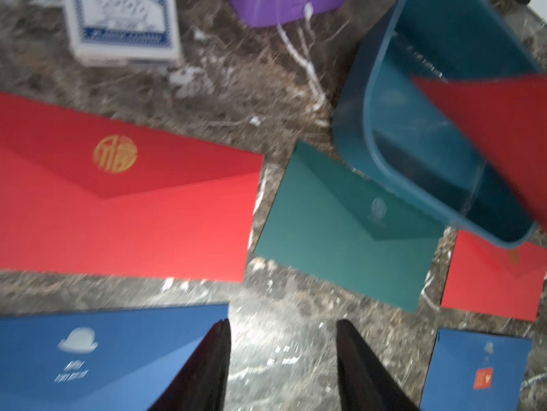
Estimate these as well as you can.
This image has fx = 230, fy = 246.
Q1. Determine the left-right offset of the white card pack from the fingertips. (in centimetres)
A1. 10.7 centimetres to the left.

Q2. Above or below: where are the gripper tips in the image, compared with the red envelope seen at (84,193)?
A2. Below.

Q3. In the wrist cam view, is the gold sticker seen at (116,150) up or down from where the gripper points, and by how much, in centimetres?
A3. 4.1 centimetres up.

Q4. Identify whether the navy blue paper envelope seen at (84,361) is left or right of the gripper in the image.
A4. Left.

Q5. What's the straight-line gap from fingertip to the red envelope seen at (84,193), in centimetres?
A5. 17.0 centimetres.

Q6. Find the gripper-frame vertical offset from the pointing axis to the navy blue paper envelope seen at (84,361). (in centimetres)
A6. 9.4 centimetres down.

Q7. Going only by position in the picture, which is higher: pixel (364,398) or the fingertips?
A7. The fingertips.

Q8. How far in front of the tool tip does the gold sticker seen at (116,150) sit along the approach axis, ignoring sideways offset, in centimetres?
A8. 10.7 centimetres.

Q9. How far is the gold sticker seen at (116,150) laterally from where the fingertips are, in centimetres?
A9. 12.0 centimetres to the left.

